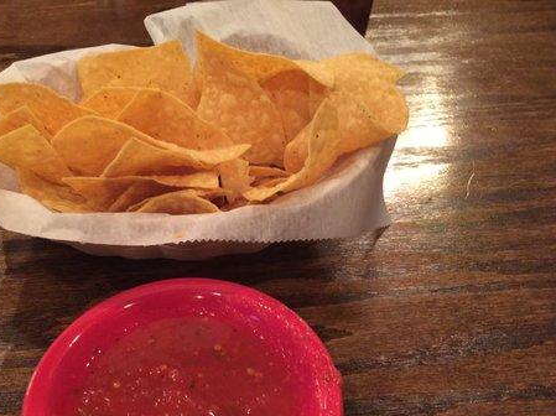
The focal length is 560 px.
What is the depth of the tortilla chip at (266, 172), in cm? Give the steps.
Edge pixels: (249, 171), (287, 173)
Physical size ≈ 2.1 cm
Size in the image = √((287 - 249)² + (173 - 171)²) = 38 px
Distance = focal length × physical size / size in the image = 560 × 2.1 / 38 = 30.9 cm
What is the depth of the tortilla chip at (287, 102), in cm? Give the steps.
Edge pixels: (271, 74), (298, 134)
Physical size ≈ 3.8 cm
Size in the image = √((298 - 271)² + (134 - 74)²) = 66 px
Distance = focal length × physical size / size in the image = 560 × 3.8 / 66 = 32.2 cm
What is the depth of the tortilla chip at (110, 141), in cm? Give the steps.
Edge pixels: (52, 147), (248, 147)
Physical size ≈ 9.9 cm
Size in the image = 248 - 52 = 196 px
Distance = focal length × physical size / size in the image = 560 × 9.9 / 196 = 28.3 cm
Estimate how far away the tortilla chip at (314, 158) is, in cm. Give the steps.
Edge pixels: (335, 104), (250, 203)
Physical size ≈ 6.4 cm
Size in the image = √((335 - 250)² + (203 - 104)²) = 130 px
Distance = focal length × physical size / size in the image = 560 × 6.4 / 130 = 27.6 cm
